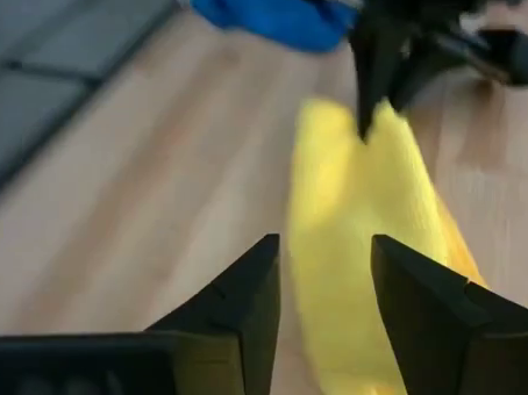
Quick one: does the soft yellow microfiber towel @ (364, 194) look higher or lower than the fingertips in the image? In the image, the soft yellow microfiber towel @ (364, 194) appears higher than the fingertips.
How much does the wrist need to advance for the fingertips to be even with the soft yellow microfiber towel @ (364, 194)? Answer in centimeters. 12.1 cm in the pointing direction.
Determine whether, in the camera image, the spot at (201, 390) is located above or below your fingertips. In the camera image, the spot at (201, 390) is below the fingertips.
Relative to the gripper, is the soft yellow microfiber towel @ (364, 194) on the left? No
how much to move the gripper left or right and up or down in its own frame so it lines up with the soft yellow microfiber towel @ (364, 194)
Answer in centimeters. Shift 2.9 cm to the right and 3.1 cm down.
